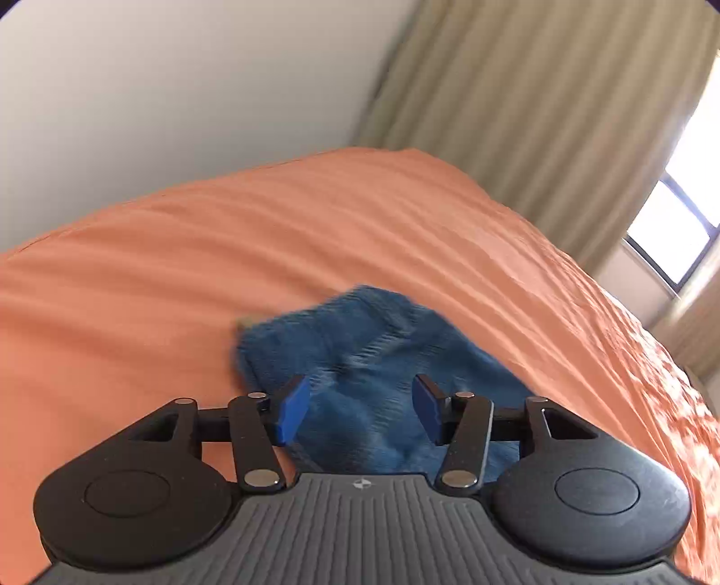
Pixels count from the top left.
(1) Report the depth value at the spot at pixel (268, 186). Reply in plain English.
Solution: The spot at pixel (268, 186) is at a depth of 46.0 cm.
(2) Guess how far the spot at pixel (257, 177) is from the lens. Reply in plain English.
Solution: From the viewpoint of this photo, the spot at pixel (257, 177) is 47.4 cm away.
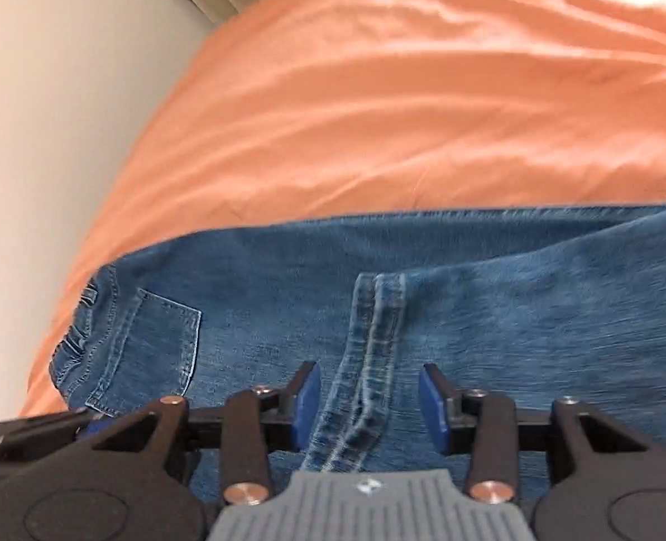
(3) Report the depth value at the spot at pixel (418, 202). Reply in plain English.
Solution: The spot at pixel (418, 202) is at a depth of 28.3 cm.
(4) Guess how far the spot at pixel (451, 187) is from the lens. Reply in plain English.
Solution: From the viewpoint of this photo, the spot at pixel (451, 187) is 27.5 cm away.
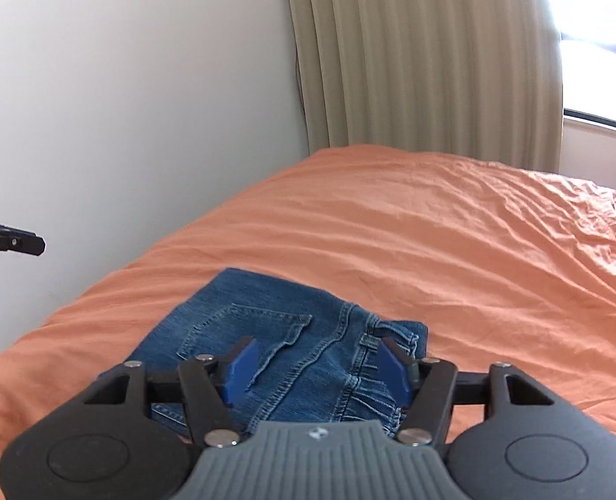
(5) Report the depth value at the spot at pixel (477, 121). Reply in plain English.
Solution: The spot at pixel (477, 121) is at a depth of 137.8 cm.
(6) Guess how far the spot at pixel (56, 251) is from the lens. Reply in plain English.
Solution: From the viewpoint of this photo, the spot at pixel (56, 251) is 87.0 cm away.
